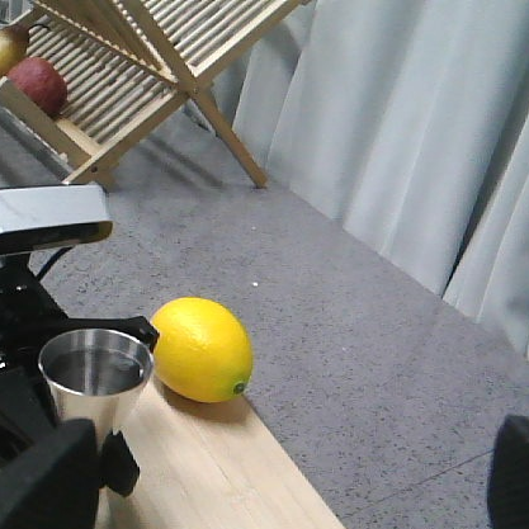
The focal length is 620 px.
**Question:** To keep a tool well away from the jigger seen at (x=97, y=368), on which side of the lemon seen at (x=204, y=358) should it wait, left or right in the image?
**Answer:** right

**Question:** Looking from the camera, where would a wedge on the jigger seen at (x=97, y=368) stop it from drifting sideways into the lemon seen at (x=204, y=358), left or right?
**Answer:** right

